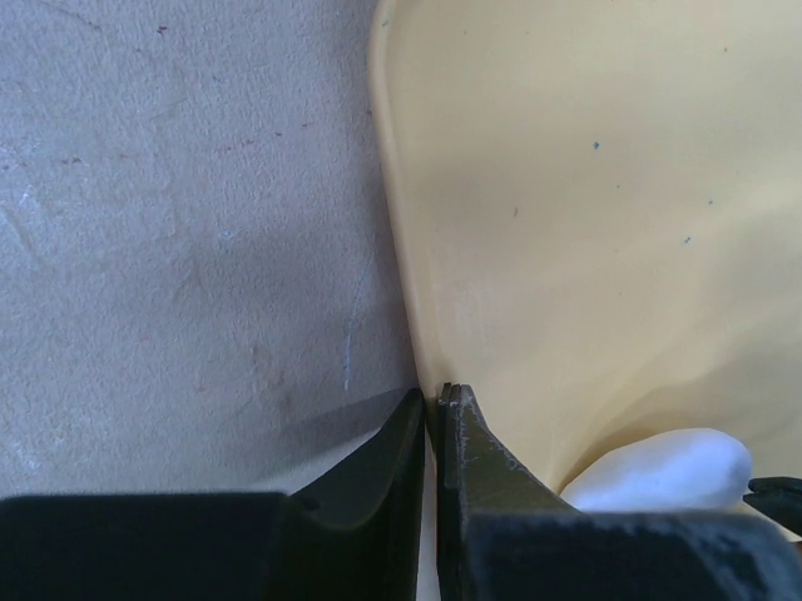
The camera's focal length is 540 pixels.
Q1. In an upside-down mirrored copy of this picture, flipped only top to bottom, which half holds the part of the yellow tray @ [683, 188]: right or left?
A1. right

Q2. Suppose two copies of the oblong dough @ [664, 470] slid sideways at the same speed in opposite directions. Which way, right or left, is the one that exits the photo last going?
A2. left

